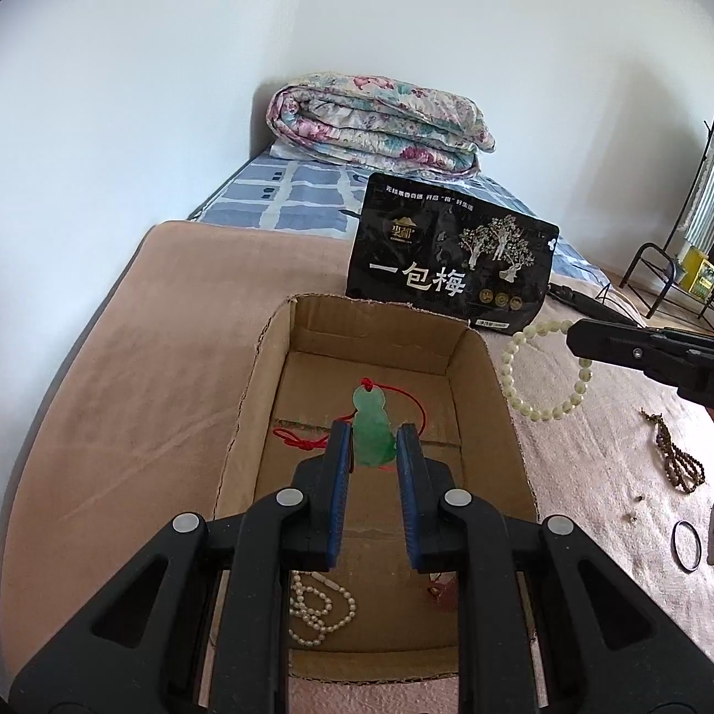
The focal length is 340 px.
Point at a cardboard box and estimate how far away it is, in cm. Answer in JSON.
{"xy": [319, 343], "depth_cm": 30.0}
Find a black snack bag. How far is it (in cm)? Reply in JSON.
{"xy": [435, 249], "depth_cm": 35.0}
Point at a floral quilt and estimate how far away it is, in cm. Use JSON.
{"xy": [377, 122], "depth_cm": 88.5}
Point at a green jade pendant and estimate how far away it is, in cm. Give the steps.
Location: (371, 437)
Endpoints: (374, 385), (374, 466)
Apparent span = 466 - 385 = 81 px
Real span ≈ 3.0 cm
Distance = focal length × real span / apparent span = 340 × 3.0 / 81 = 12.6 cm
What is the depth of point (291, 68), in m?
1.048
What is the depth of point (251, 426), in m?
0.200
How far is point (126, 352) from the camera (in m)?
0.260
